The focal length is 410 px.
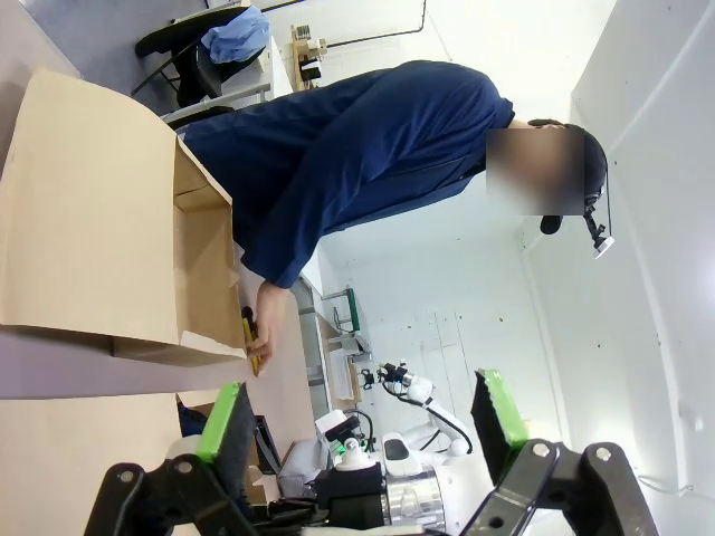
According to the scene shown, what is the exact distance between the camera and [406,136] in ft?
2.07

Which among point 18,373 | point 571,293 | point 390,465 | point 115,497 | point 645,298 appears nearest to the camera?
point 115,497

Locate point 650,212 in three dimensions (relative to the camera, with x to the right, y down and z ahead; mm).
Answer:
(1630, -340, 1818)

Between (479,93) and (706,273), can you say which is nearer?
(479,93)

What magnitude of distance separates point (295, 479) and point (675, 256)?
2.06m

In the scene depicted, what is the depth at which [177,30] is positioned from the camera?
4.575 ft

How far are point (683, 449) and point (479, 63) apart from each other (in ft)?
8.73

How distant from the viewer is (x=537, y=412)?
3168mm

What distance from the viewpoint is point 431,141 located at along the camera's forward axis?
0.68m

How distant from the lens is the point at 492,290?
3632 millimetres

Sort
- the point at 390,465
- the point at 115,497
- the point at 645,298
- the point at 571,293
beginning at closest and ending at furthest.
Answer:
the point at 115,497 → the point at 390,465 → the point at 645,298 → the point at 571,293

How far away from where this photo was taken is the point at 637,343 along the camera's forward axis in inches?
80.66

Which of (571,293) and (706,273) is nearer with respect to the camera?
(706,273)

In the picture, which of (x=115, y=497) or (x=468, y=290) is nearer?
(x=115, y=497)

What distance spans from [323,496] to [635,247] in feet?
7.85

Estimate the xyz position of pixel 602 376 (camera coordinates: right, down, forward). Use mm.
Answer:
(1751, 735, 2460)

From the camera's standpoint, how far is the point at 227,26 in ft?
4.38

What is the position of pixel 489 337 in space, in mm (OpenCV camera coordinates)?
(1188, 573, 3472)

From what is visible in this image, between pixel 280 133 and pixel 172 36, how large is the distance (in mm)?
1242

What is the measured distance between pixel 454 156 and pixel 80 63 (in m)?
1.37

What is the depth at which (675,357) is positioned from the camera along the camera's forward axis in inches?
65.82

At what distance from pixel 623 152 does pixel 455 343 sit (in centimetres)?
214.7

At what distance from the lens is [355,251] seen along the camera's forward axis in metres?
3.97
